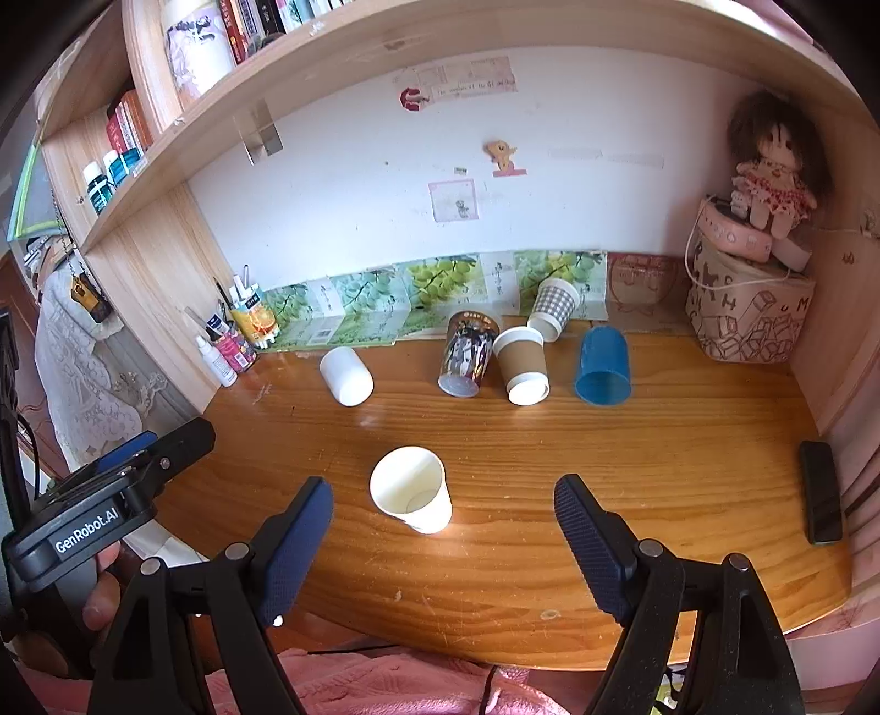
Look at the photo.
In a horizontally flipped copy of this photo, which side of the printed cup located at (557, 301) would the white plastic cup located at (346, 375) be on: left or right?
Right
In the camera's image, would moving the blue cup located at (606, 385) straight to the left head it toward the white plastic cup located at (346, 375)?
Yes
As a diptych made by cutting this image in two, which panel omits the blue cup located at (606, 385), right or left?
Left
